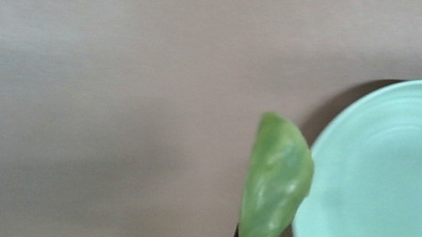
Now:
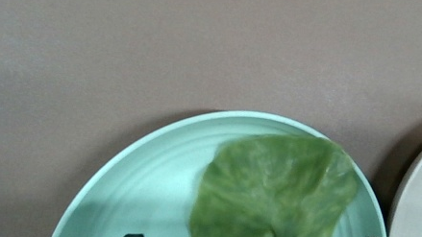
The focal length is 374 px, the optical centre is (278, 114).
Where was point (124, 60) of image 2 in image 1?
[336, 56]
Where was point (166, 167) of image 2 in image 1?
[376, 127]
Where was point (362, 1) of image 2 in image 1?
out of view
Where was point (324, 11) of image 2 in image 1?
out of view
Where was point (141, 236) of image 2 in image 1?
on the gripper
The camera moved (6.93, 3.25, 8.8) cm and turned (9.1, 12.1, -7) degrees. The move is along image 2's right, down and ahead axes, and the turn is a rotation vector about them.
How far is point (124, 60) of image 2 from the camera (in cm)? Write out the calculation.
In image 1: (336, 56)
Lens distortion: small
With the camera's turn undone = (336, 56) rotated by (-9.1, -12.1, 7) degrees = (259, 119)
Shift in x = 259 − 124 = 135 px
Pixels from centre = 259 − 278 = -19 px
Depth = (focal length × move right − pixels from centre × move ahead) / shift = (374 × 6.93 − (-19) × 8.8) / 135 = (2591.82 − (-167.2)) / 135 = 2759.02 / 135 = 20.4 cm
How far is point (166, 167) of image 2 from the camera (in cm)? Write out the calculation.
In image 1: (376, 127)
Lens distortion: small
With the camera's turn undone = (376, 127) rotated by (-9.1, -12.1, 7) degrees = (290, 193)
Shift in x = 290 − 166 = 124 px
Pixels from centre = 290 − 278 = 12 px
Depth = (focal length × move right − pixels from centre × move ahead) / shift = (374 × 6.93 − 12 × 8.8) / 124 = (2591.82 − 105.6) / 124 = 2486.22 / 124 = 20.1 cm
